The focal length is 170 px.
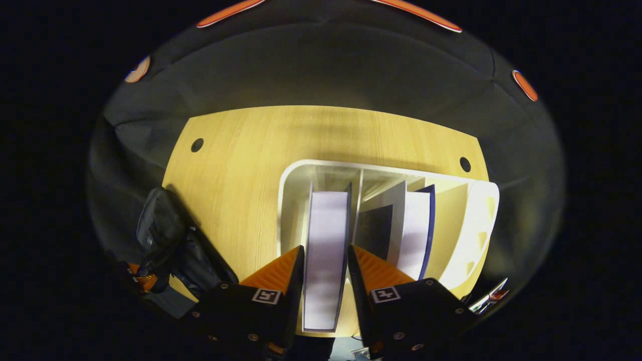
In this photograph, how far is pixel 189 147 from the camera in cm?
39.5

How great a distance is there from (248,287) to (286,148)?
352 mm

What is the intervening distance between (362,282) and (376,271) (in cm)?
1.7

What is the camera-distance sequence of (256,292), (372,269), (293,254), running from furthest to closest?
(293,254) → (372,269) → (256,292)

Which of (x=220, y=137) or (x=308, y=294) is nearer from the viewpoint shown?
(x=308, y=294)

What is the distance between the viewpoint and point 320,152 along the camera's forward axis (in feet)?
1.208

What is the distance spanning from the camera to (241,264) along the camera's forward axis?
12.08 inches

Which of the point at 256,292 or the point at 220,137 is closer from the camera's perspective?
the point at 256,292

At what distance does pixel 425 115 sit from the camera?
0.347 metres

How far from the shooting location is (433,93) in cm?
23.3

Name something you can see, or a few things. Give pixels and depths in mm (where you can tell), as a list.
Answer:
- table (235, 166): 368 mm
- bookshelf (471, 235)
- book (325, 251): 109 mm

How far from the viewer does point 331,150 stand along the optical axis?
0.369m

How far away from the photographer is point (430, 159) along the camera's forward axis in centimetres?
35.9

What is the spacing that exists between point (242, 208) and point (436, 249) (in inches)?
16.04

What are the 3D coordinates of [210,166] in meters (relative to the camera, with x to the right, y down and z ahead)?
(-0.316, -0.058, 0.372)

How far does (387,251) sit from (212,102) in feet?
1.844

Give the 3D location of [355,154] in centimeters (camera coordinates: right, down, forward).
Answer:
(7.7, -8.0, 36.5)

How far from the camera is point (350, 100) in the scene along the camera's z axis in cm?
35.2
